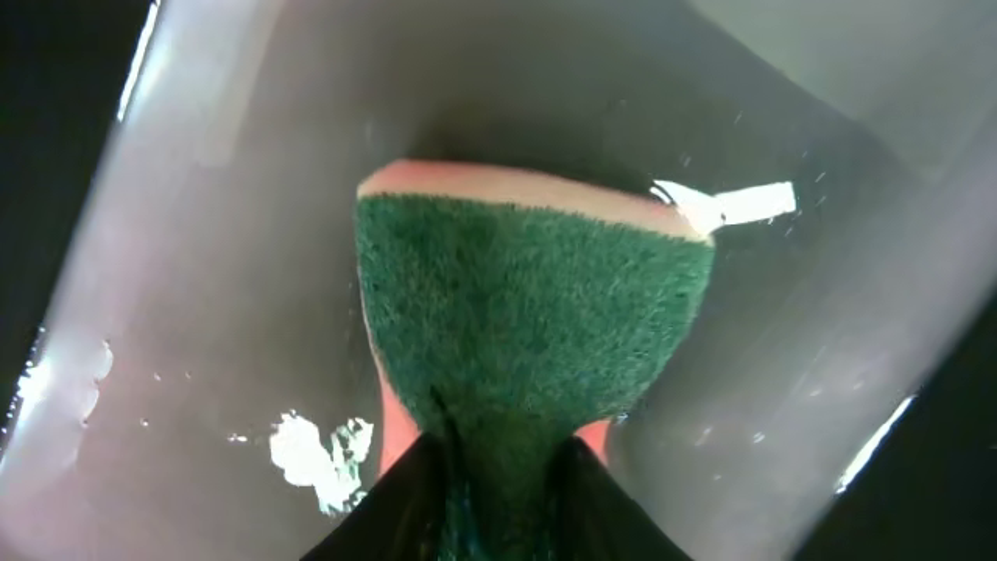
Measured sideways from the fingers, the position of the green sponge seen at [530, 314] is 5 millimeters to the right.
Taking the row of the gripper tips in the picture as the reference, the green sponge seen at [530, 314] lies above it.
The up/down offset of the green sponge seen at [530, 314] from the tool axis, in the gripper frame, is 35 millimeters up.
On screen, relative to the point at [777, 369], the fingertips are lower.
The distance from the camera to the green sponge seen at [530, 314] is 75 millimeters.
